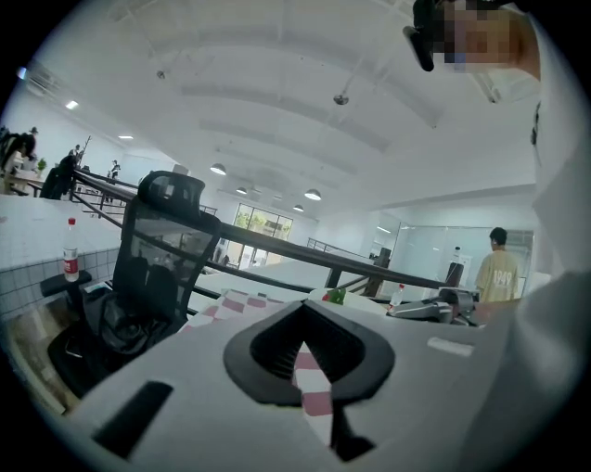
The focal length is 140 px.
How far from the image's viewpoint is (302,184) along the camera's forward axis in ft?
18.590

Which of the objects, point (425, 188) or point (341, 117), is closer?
point (425, 188)

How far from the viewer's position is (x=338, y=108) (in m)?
2.289

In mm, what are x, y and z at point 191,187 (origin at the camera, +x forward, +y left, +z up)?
(519, 456, 211)

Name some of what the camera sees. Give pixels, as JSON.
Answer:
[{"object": "black office chair", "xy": [161, 248]}, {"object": "person", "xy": [499, 269]}, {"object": "plate", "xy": [355, 300]}]

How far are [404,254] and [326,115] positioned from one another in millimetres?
4463

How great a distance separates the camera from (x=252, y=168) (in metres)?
5.393

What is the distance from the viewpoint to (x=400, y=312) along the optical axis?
0.189m

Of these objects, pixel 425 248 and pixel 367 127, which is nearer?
pixel 367 127

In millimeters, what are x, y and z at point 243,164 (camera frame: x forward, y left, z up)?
(5210, 2133, 2928)

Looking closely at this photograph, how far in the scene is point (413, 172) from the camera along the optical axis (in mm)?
2190

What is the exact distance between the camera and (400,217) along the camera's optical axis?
11.470 ft

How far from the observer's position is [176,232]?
0.516 m

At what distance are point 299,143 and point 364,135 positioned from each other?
179.6 centimetres

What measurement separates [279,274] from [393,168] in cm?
344.2

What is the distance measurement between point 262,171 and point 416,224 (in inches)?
233.67

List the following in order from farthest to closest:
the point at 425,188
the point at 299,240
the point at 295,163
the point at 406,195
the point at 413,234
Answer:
the point at 299,240 → the point at 295,163 → the point at 413,234 → the point at 406,195 → the point at 425,188

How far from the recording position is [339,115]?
244.2 centimetres
